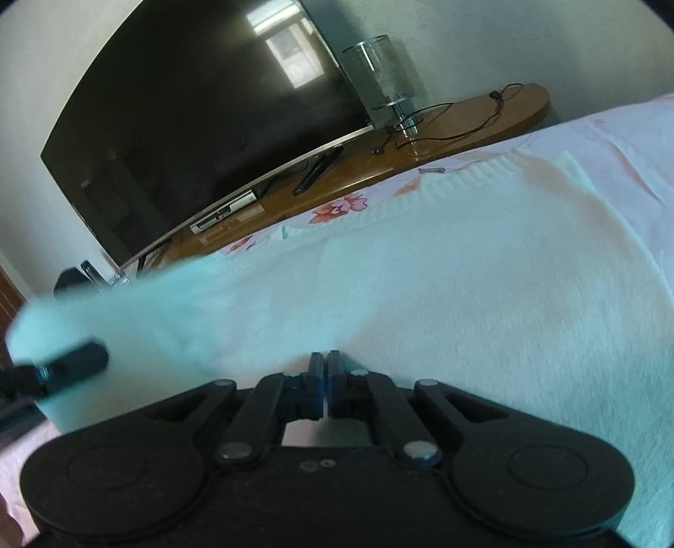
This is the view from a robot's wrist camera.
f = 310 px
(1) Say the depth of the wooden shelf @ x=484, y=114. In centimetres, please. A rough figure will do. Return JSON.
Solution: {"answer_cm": 61}
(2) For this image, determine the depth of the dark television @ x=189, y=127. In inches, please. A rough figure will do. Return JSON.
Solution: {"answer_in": 29}
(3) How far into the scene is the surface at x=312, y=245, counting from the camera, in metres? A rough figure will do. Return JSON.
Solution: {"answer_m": 0.28}
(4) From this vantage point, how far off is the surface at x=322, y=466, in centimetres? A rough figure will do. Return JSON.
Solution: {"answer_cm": 5}
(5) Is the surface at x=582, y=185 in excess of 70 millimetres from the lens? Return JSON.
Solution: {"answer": true}
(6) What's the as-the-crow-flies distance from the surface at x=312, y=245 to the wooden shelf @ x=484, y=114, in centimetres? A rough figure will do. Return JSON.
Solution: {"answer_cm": 63}
